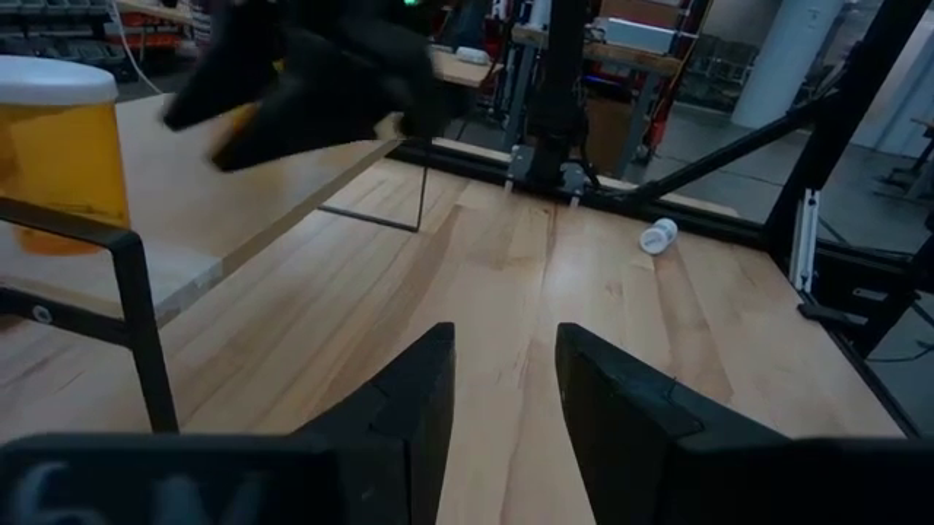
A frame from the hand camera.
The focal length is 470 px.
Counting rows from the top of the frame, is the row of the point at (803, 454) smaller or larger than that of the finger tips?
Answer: Larger
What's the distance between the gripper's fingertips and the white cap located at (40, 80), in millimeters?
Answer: Around 191 millimeters
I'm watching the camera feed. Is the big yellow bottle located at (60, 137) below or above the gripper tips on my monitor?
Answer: Above
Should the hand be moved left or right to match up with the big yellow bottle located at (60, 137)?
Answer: Left
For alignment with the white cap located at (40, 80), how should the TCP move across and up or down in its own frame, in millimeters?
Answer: Left by 162 millimeters / up by 61 millimeters
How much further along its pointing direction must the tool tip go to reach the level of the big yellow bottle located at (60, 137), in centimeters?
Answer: Around 9.4 centimeters
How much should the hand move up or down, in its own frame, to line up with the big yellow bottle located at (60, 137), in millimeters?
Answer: Up by 41 millimeters
